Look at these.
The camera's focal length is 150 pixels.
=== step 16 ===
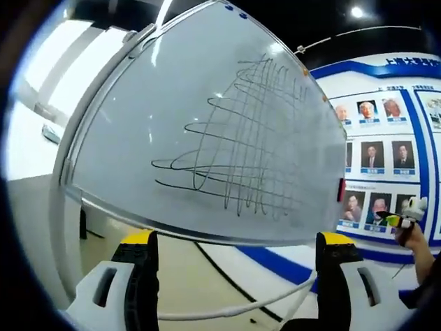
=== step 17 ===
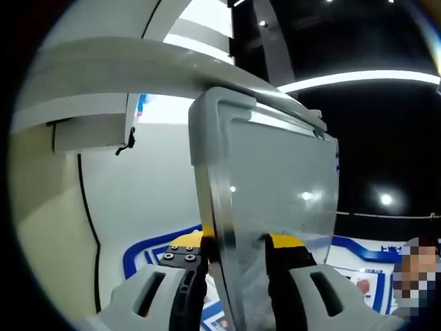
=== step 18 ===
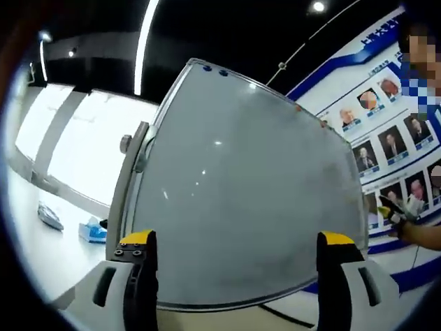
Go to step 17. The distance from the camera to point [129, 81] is 3 in.
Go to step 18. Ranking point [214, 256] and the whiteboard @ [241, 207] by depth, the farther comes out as the whiteboard @ [241, 207].
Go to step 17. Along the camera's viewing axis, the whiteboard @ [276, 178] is 5 in out.
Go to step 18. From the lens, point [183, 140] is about 10 in away.
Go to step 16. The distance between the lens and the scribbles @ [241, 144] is 10 in.
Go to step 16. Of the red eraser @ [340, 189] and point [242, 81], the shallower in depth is point [242, 81].
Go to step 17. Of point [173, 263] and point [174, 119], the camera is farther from point [174, 119].
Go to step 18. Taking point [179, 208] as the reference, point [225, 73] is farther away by 7 in.
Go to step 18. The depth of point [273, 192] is 11 in.
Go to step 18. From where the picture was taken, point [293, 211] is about 11 in away.
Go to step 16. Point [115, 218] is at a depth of 6 in.
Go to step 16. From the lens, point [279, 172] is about 11 in away.
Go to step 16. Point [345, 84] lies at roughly 32 in from the camera.
